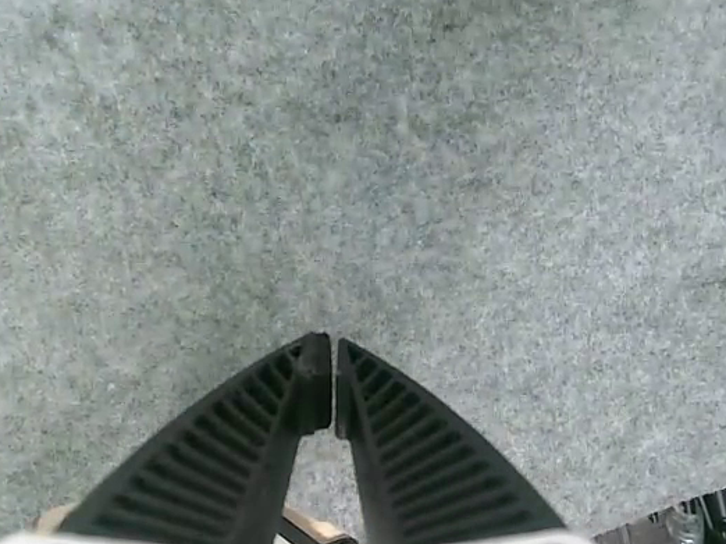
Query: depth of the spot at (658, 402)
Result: 28.7 centimeters
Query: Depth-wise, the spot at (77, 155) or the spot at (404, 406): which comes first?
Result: the spot at (404, 406)
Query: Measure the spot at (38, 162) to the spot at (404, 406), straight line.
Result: 19.4 centimeters
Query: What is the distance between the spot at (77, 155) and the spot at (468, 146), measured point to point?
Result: 15.3 centimeters
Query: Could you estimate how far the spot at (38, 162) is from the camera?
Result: 24.0 centimeters
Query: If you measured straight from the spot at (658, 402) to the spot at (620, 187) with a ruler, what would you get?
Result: 10.1 centimeters
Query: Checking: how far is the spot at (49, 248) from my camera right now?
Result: 24.6 centimeters
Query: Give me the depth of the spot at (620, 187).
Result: 26.4 centimeters
